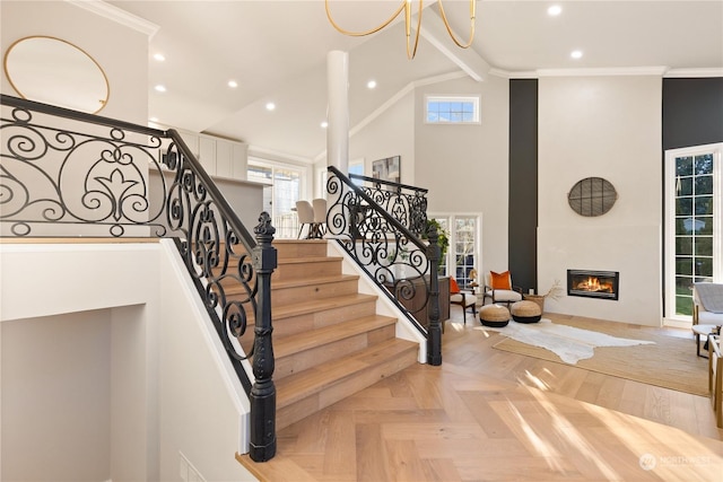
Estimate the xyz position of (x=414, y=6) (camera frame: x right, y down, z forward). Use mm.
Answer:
(609, -2724, 3857)

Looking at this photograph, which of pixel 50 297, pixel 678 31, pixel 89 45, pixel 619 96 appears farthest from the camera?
pixel 619 96

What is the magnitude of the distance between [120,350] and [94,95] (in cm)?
242

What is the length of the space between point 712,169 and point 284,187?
29.6 ft

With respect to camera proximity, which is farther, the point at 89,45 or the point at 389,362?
the point at 89,45

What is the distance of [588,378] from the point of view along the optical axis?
3682 mm

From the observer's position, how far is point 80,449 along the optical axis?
2.72 meters

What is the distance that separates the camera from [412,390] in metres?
2.34

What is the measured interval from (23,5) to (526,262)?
27.1 ft

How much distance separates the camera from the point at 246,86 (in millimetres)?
4969

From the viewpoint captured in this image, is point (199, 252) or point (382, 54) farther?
point (382, 54)

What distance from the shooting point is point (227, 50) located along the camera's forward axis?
13.1ft

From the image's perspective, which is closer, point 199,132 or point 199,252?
point 199,252

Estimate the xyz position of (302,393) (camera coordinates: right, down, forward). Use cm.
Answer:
(-34, 88, 192)

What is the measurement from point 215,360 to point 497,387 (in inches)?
74.3

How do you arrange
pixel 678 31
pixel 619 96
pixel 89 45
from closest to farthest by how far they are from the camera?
pixel 89 45 < pixel 678 31 < pixel 619 96

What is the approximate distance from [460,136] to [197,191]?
21.5 feet

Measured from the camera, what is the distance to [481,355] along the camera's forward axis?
4.41m

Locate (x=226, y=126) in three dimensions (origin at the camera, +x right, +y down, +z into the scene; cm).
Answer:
(-308, -260, 759)

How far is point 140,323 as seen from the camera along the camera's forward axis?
222cm

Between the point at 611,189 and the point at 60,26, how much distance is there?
840 cm

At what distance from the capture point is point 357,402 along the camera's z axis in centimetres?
216

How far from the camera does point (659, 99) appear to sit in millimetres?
6207
